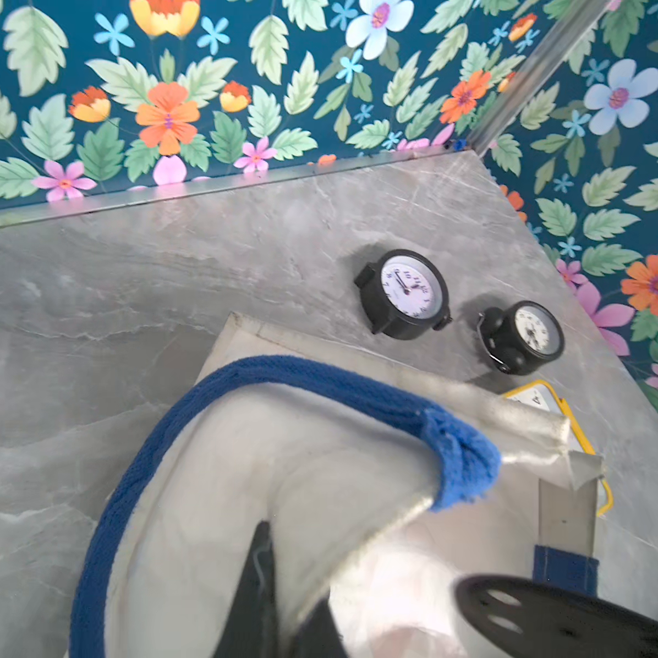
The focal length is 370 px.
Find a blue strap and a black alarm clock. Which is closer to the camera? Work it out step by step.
Blue strap: pixel (471, 459), depth: about 9.4 cm
Black alarm clock: pixel (401, 285), depth: about 46.1 cm
Comparison: 9.4 < 46.1
Closer to the camera: blue strap
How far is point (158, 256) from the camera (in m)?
0.429
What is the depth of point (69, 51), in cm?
32.8
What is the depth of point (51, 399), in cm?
34.2
